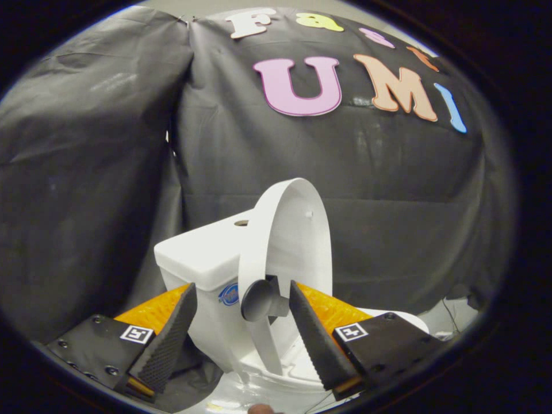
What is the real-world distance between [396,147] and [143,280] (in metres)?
0.970

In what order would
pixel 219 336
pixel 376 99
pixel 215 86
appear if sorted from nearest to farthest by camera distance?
1. pixel 219 336
2. pixel 376 99
3. pixel 215 86

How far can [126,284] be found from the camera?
34.0cm

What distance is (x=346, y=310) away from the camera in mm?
96

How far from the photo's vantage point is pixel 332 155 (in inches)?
23.91

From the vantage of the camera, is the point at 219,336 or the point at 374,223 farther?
the point at 374,223

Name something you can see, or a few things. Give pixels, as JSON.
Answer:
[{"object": "toilet lid", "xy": [289, 230]}, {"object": "knob", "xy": [261, 301]}]

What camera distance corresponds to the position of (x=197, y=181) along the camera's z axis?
610 mm

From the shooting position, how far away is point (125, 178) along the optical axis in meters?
0.357

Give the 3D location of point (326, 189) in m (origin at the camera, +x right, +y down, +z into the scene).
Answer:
(0.177, -0.070, 0.633)

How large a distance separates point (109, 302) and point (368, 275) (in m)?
0.896

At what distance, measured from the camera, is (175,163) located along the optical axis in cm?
57.5

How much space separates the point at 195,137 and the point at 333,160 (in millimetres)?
496

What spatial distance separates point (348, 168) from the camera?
0.610 meters

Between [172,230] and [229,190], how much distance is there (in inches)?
10.04

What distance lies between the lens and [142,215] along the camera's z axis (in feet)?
1.402

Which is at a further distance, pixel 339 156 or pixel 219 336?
pixel 339 156

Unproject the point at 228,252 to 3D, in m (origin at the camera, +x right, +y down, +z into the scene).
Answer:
(-0.060, 0.068, 0.231)
